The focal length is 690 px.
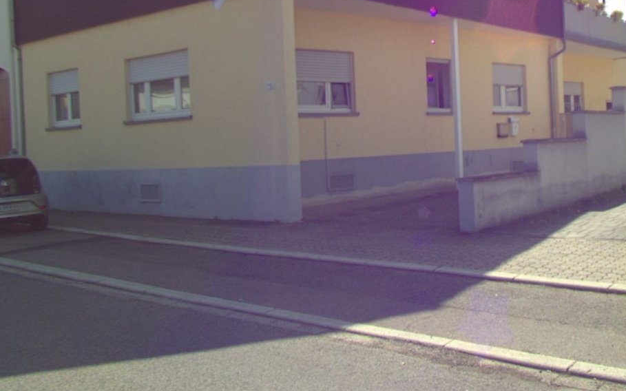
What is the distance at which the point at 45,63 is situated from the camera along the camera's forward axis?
17820mm

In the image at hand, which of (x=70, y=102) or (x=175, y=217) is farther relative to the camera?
(x=70, y=102)

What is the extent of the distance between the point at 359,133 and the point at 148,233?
4964 millimetres

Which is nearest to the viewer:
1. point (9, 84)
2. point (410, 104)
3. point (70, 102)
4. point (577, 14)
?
point (410, 104)

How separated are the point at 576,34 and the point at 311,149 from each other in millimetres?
10740

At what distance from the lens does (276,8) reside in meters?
12.1

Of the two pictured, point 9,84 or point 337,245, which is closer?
point 337,245

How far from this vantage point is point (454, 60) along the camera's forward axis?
51.6 ft

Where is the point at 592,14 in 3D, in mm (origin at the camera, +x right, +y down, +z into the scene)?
(9203, -5792, 21286)

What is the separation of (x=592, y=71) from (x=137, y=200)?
1757 centimetres

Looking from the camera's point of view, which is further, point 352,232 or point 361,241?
point 352,232

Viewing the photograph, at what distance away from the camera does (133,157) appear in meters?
15.5

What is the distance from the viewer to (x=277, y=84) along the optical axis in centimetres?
1226

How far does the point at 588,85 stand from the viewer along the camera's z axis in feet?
80.1

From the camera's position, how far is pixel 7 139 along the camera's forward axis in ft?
66.5

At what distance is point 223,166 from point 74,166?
539cm

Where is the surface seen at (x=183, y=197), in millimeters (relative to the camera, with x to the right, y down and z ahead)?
(-2508, 27, 14249)

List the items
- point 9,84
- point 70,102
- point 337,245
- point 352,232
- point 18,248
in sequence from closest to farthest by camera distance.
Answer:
point 337,245
point 352,232
point 18,248
point 70,102
point 9,84

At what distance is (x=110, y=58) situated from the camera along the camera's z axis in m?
15.9

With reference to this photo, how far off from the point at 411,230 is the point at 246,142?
151 inches

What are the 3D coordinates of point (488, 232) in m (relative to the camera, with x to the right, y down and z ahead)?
(2.56, 0.54, 9.83)

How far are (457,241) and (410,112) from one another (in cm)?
729

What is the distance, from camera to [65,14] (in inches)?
663
